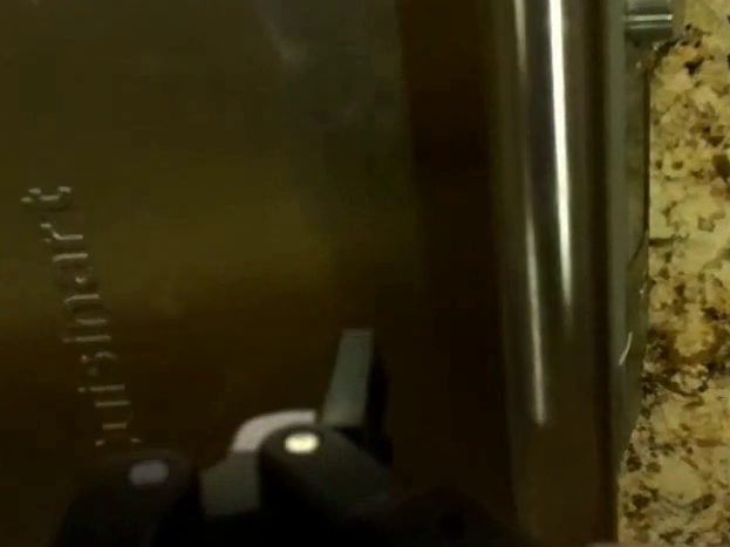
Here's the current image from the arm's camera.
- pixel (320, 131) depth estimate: 19.1 centimetres
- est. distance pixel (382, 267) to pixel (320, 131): 3.5 centimetres
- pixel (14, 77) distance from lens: 19.5 centimetres
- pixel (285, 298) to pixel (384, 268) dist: 2.5 centimetres
